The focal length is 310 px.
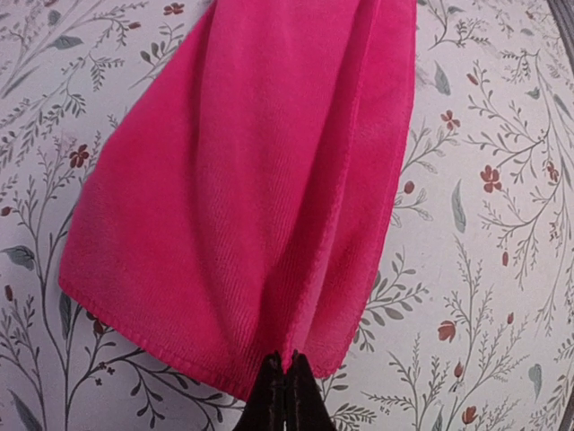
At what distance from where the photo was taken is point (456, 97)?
0.585ft

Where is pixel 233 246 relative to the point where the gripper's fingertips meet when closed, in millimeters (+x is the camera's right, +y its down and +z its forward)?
(-23, -36, 40)

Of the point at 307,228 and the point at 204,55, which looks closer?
the point at 307,228

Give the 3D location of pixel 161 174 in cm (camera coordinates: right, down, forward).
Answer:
(-6.2, -1.9, 14.5)

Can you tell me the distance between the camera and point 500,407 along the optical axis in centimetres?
12.6

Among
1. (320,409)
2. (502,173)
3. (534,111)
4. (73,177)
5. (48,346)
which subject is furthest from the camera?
(534,111)

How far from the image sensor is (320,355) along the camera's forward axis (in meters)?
0.127

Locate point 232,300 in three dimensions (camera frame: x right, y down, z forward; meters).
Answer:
(-0.022, 0.038, 0.127)

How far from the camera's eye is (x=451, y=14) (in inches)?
8.14

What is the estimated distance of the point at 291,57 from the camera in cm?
16.5

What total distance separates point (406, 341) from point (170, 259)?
0.121 meters

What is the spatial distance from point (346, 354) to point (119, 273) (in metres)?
0.114

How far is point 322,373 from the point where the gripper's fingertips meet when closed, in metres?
0.042

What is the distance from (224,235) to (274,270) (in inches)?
1.08

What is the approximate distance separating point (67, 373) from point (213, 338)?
0.087 metres

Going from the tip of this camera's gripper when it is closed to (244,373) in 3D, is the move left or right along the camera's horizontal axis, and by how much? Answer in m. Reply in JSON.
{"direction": "left", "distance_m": 0.018}

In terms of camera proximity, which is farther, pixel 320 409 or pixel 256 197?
pixel 256 197

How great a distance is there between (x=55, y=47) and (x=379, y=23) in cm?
24.8

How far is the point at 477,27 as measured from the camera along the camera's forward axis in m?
0.207

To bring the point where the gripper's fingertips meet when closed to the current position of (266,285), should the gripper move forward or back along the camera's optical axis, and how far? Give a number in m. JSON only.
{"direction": "forward", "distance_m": 0.040}

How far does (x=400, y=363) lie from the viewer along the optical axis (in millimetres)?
132

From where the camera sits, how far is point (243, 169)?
0.471 feet

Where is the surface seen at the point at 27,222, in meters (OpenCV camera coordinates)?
(-0.150, 0.006, 0.135)

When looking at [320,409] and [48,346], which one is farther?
[48,346]

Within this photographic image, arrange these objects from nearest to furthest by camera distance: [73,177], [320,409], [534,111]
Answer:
1. [320,409]
2. [73,177]
3. [534,111]

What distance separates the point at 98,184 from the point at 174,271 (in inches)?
2.50

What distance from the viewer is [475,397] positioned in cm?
12.8
